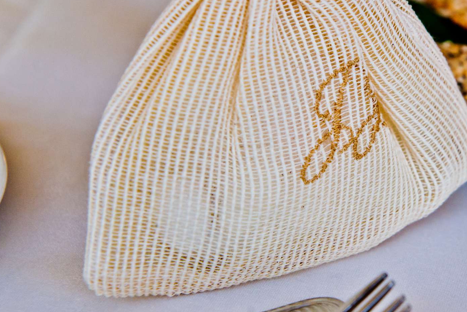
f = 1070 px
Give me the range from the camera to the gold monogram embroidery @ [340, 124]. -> 30.9 cm, roughly.
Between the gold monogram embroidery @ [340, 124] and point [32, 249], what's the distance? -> Somewhere around 10.0 cm.
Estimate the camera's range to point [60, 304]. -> Somewhere near 30.1 cm.
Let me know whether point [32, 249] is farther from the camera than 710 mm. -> Nope
